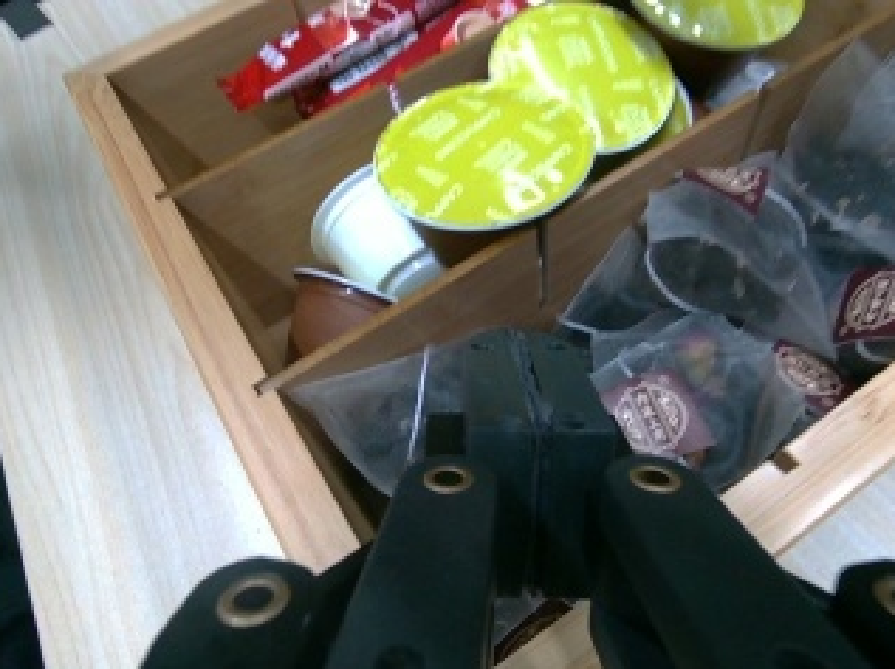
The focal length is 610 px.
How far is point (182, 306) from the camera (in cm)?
13.9
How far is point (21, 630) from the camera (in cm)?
21.2
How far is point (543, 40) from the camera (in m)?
0.174
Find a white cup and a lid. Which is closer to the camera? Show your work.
White cup: at (365, 241), depth ≈ 17.4 cm
Lid: at (484, 156), depth ≈ 14.2 cm
Compare the depths: 14.2 < 17.4
Closer to the camera: lid
